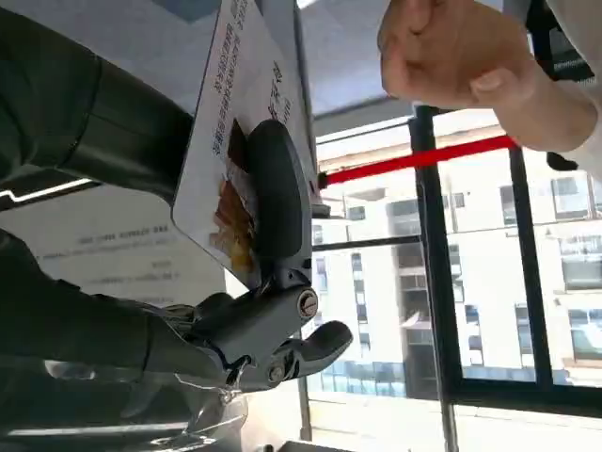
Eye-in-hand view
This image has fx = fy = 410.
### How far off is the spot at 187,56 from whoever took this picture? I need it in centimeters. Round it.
Approx. 226 cm

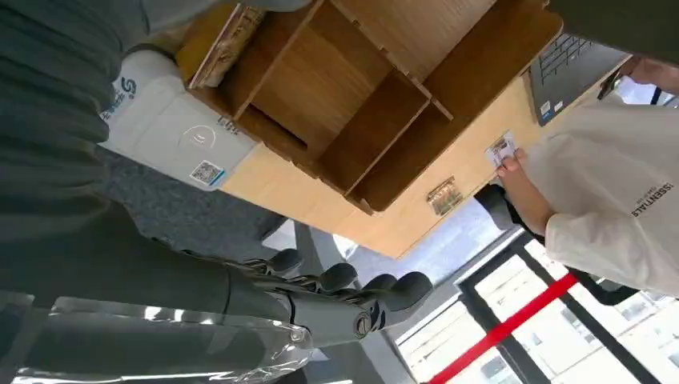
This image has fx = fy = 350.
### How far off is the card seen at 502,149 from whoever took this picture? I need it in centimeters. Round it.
Approx. 59 cm

